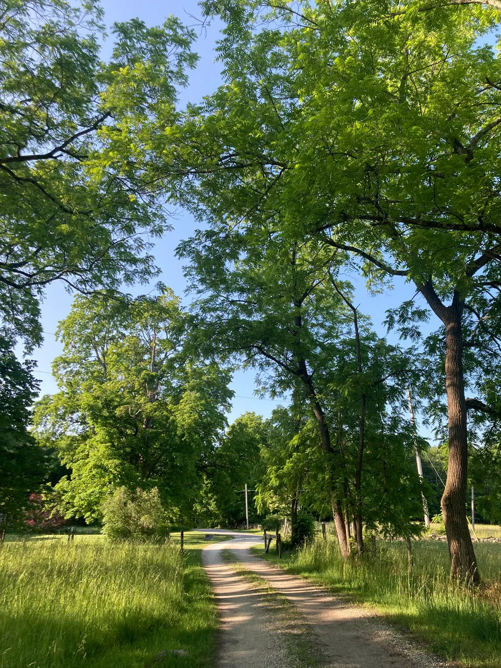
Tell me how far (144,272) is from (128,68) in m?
5.28

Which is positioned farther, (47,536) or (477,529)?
(477,529)

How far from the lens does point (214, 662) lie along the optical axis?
16.1ft

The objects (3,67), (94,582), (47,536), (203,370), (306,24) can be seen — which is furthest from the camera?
(203,370)

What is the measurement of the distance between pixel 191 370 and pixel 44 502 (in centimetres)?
1013

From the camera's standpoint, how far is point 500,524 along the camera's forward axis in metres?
9.88

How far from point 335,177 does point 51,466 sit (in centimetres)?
1620

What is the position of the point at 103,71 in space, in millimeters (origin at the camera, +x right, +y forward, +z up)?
(-3730, 10367, 6658)

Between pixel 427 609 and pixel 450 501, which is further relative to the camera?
pixel 450 501

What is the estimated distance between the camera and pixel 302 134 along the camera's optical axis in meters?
5.75

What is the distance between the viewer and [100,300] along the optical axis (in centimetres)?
1234

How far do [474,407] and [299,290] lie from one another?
15.3 ft

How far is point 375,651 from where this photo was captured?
509cm

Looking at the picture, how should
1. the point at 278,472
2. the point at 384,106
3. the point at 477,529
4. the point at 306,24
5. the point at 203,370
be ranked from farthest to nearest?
the point at 477,529, the point at 203,370, the point at 278,472, the point at 306,24, the point at 384,106

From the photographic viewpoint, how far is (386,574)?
8836mm

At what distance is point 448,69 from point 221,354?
8326 mm

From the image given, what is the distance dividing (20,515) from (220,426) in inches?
369

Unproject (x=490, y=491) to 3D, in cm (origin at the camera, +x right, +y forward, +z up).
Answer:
(586, 998, -384)

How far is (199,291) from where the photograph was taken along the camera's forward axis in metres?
11.8

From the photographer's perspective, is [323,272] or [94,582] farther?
[323,272]

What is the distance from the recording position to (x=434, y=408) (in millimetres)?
10648

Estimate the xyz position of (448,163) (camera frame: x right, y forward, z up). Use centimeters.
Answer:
(249, 515, 216)

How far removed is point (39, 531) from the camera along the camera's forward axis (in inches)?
627
